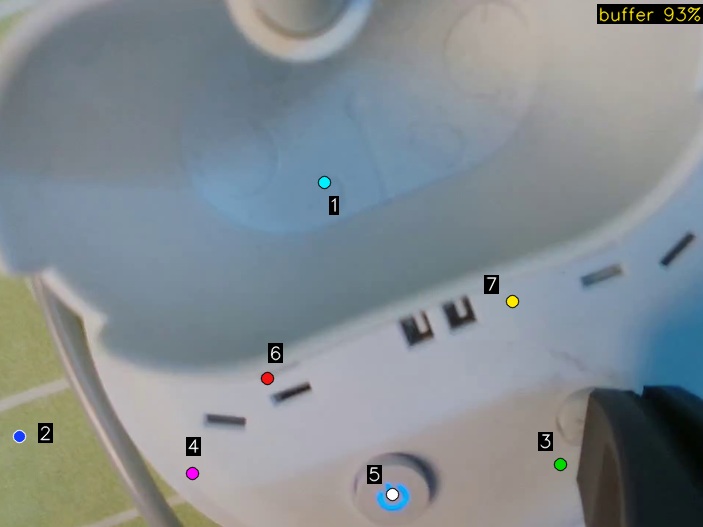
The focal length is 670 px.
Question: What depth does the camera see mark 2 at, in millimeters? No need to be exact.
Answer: 172

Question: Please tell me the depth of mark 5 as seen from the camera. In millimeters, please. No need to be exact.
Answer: 138

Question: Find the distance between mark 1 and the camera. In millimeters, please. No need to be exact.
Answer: 124

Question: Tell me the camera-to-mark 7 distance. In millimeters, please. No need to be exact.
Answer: 129

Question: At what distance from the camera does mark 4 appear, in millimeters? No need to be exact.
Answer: 140

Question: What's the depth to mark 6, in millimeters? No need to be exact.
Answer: 133

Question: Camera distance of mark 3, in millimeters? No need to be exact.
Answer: 138

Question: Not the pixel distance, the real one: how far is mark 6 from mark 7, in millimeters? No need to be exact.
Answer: 50

